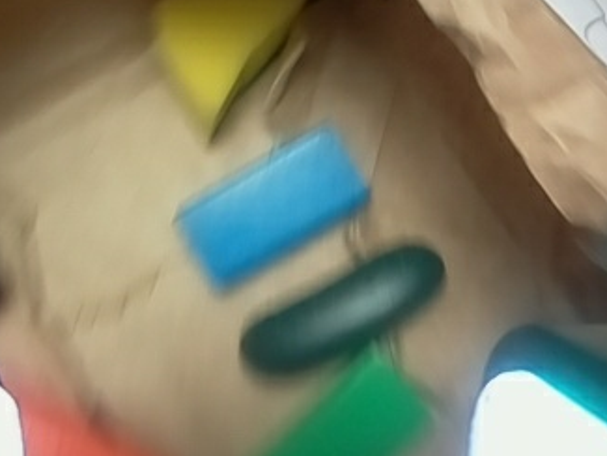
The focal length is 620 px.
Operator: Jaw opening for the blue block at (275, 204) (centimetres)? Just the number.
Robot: 3.0
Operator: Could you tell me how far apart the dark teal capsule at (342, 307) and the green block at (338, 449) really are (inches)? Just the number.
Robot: 1.6
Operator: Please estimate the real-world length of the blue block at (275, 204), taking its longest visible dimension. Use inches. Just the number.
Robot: 2.3
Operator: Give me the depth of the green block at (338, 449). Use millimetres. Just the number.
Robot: 178
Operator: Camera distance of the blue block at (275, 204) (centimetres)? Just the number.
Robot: 19.6
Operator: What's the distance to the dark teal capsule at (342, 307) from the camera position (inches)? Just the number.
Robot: 7.2
